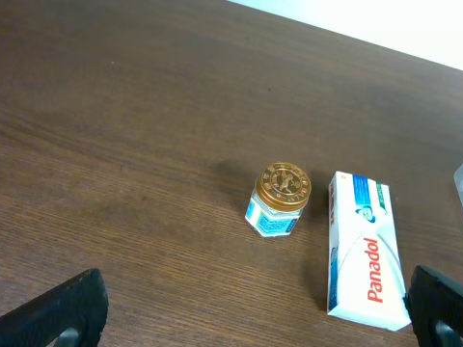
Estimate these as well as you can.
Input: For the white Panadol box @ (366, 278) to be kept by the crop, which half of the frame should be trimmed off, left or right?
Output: Left
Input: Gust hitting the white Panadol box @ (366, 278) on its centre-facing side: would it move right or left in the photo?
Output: Right
